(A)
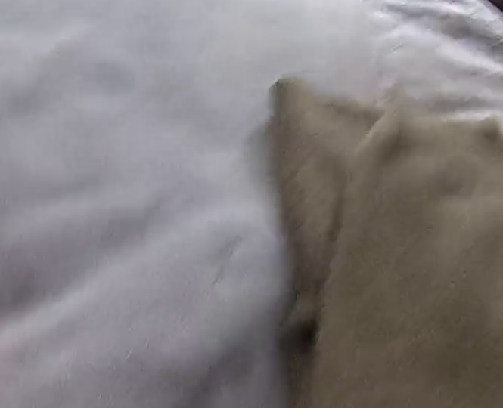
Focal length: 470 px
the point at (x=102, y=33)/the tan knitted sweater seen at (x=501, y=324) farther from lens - the point at (x=102, y=33)
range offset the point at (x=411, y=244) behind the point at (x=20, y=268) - 0.052 meters
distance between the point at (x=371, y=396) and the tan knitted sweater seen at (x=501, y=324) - 0.088 meters
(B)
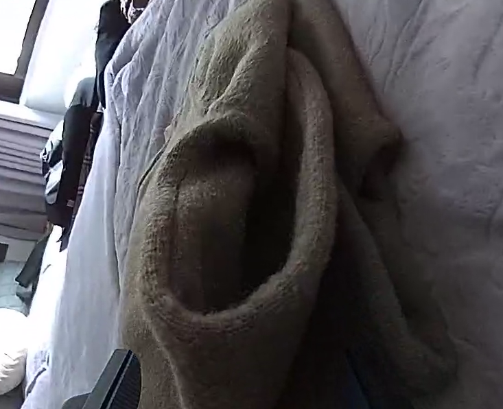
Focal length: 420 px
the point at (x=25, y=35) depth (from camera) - 1.725 meters
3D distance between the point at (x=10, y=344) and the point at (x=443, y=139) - 1.574 meters
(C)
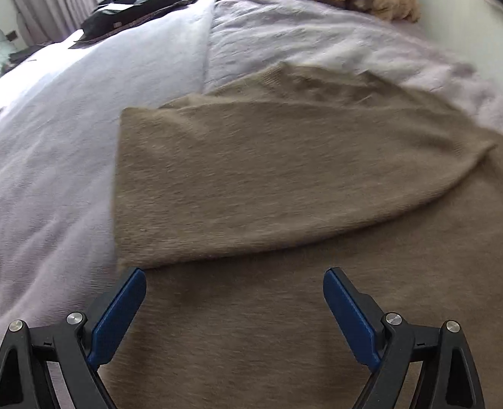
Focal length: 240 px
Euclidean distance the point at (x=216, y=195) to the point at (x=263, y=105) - 0.100 meters
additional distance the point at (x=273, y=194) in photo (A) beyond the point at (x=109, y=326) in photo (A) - 0.071 meters
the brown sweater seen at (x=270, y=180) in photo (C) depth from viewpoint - 0.156 meters
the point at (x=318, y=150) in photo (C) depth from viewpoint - 0.173 meters
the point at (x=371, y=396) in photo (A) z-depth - 0.153 meters
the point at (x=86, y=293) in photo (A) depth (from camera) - 0.158 meters
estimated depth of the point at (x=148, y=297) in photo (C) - 0.120 meters
